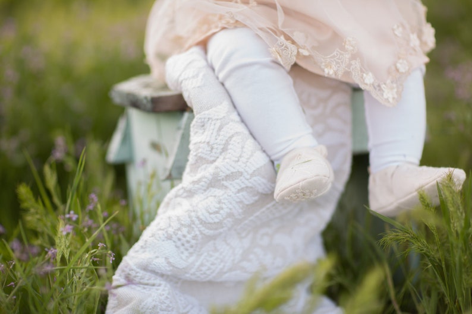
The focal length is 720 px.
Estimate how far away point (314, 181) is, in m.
0.76
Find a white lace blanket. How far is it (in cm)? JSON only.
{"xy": [233, 213], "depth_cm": 83.0}
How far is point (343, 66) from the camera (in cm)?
83.3
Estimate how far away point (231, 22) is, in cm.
84.1
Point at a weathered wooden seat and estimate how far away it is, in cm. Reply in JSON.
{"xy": [170, 132], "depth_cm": 97.1}
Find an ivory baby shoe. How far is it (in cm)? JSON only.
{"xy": [406, 186], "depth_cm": 81.7}
